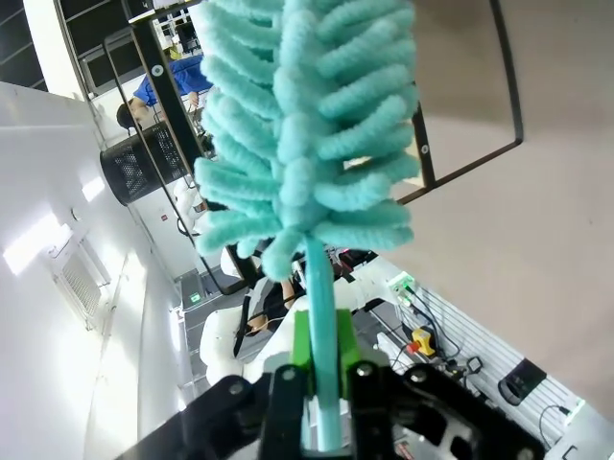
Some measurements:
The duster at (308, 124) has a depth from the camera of 4 inches.
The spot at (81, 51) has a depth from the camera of 171 inches.
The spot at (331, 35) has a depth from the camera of 4 inches.
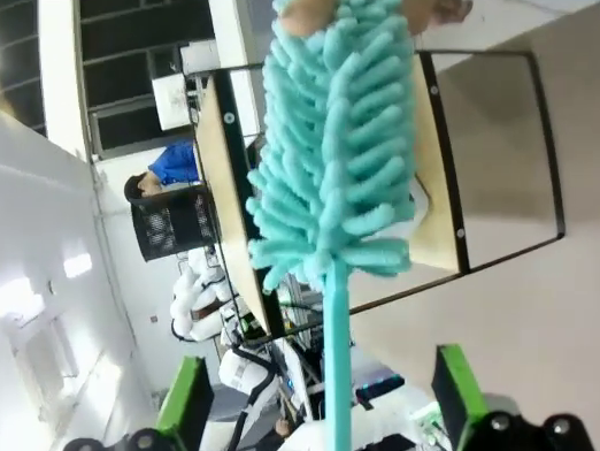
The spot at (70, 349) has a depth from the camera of 127 inches.
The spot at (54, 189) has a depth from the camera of 157 inches.
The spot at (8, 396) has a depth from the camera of 76 inches.
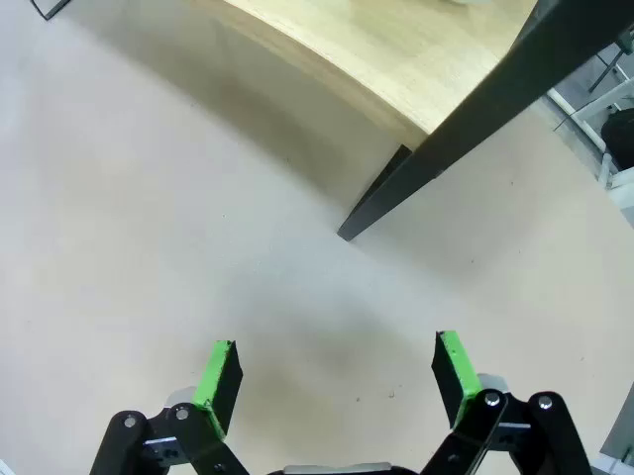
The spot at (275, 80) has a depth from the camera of 11 inches.
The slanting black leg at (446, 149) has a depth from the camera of 4 inches.
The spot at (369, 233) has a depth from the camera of 10 inches.
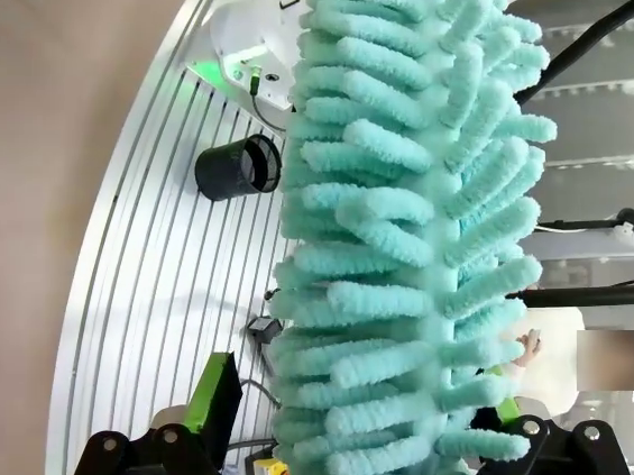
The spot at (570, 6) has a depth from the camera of 90 inches.
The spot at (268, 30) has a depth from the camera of 21 inches.
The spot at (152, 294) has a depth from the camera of 20 inches.
